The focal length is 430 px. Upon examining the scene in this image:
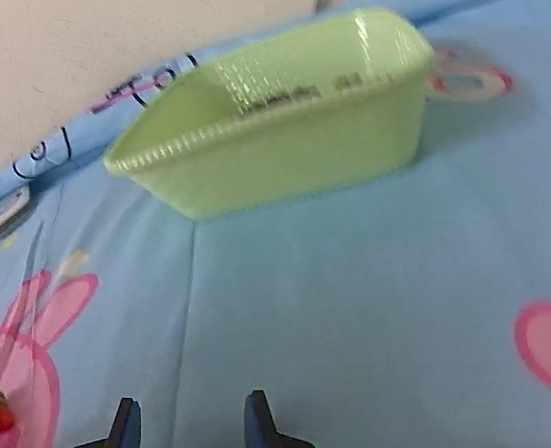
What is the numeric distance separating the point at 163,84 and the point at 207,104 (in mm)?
100

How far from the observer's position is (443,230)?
164 mm

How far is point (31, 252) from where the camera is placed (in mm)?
299

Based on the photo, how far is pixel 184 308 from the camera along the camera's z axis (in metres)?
0.18

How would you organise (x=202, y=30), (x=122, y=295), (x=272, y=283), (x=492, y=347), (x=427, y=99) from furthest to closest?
(x=202, y=30) > (x=427, y=99) > (x=122, y=295) > (x=272, y=283) > (x=492, y=347)

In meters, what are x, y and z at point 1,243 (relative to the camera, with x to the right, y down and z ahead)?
(-0.265, 0.010, 0.353)

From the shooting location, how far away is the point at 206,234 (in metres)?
0.22

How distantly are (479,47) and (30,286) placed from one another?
39.3 centimetres

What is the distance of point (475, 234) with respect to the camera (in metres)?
0.16

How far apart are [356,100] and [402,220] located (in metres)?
0.05

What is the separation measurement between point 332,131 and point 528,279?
0.321 ft

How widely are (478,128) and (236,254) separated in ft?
0.49

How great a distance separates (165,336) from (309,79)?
0.23 meters

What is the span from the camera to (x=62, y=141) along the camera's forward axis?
404mm

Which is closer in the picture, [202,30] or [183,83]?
[183,83]

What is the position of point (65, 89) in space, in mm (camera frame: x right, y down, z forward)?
(-221, -159, 414)

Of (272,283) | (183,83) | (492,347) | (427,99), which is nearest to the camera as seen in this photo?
(492,347)

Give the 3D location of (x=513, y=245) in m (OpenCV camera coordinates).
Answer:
(0.091, 0.004, 0.144)

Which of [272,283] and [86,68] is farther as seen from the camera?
[86,68]

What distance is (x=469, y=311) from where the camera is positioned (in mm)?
131

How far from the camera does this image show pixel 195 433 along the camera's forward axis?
0.422 ft

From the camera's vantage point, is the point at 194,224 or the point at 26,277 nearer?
the point at 194,224

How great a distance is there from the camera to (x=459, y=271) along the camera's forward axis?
0.475 ft
